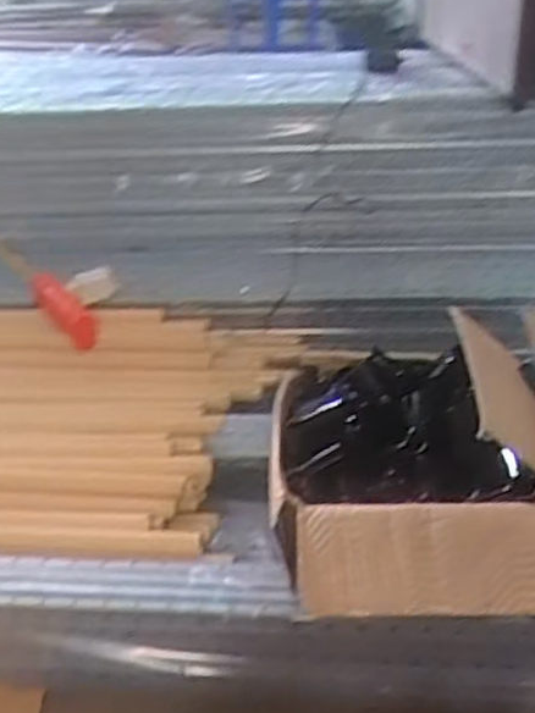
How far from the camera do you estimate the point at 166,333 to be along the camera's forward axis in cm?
139.7

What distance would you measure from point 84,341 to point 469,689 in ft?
2.486

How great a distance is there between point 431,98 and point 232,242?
39.2cm

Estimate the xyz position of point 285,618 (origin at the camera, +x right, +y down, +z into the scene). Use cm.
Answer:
(2.0, 28.8, 93.5)

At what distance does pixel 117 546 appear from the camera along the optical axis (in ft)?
3.364

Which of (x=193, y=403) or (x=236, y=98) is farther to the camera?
(x=236, y=98)

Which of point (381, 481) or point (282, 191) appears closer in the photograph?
point (381, 481)

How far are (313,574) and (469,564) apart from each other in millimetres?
152

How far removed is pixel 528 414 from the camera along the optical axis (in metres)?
1.012

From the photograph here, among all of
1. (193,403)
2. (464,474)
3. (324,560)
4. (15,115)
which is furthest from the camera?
(15,115)

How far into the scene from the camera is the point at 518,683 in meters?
0.987

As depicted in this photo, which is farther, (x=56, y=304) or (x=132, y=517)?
(x=56, y=304)

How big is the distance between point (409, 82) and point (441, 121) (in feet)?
0.325

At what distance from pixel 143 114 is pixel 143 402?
0.493 meters

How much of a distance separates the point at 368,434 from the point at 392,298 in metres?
0.478

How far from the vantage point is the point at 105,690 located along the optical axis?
973mm

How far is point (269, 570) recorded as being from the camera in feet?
3.220

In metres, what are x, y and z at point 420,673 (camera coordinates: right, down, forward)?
(0.182, 0.373, 0.998)

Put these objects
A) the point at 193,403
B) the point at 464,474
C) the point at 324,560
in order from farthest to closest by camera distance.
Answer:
the point at 193,403, the point at 464,474, the point at 324,560

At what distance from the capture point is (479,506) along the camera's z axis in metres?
0.887

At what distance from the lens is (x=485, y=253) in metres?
1.512

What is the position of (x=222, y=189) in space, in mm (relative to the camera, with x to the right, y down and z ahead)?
(-76, -275, 1527)

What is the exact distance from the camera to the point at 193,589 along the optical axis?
0.969 m
